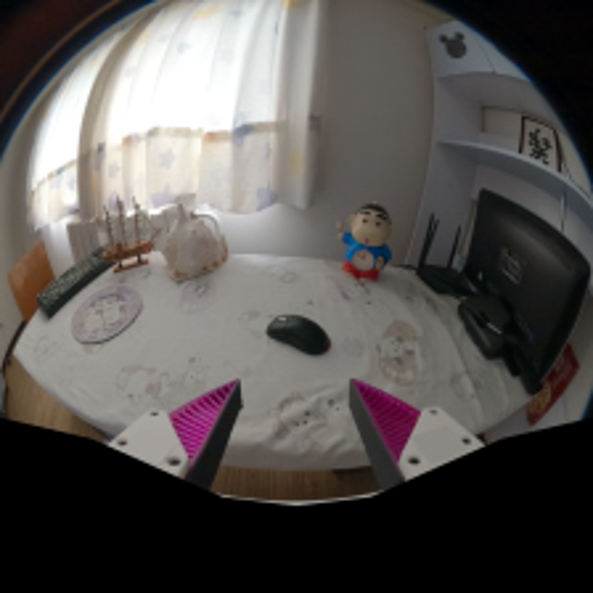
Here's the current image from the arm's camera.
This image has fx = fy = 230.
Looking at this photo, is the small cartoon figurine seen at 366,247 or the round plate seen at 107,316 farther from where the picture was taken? The small cartoon figurine is further away.
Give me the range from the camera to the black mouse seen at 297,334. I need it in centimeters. 42.5 cm from the camera.
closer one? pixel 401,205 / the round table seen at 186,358 The round table seen at 186,358.
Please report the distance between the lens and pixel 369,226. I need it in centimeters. Pixel 369,226 sits about 56.8 cm away.
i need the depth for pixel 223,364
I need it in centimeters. Estimated at 37.9 cm.
